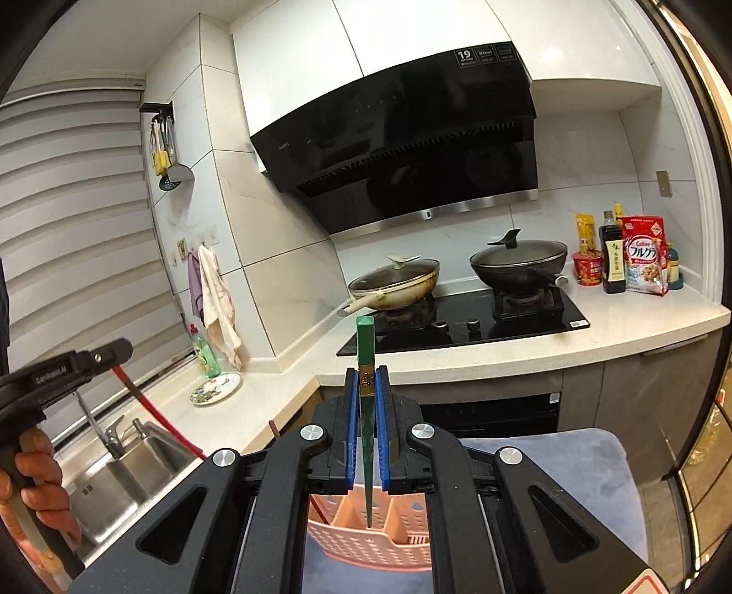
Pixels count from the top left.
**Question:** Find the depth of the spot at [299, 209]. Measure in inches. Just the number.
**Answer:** 42.5

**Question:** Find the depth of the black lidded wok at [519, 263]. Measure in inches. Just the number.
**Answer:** 26.1

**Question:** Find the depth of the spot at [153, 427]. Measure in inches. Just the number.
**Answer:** 26.4

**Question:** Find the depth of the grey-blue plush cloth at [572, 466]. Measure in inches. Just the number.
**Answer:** 12.5

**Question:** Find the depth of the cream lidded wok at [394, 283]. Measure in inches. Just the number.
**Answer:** 33.5

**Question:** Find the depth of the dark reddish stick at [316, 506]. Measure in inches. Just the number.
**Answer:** 12.1

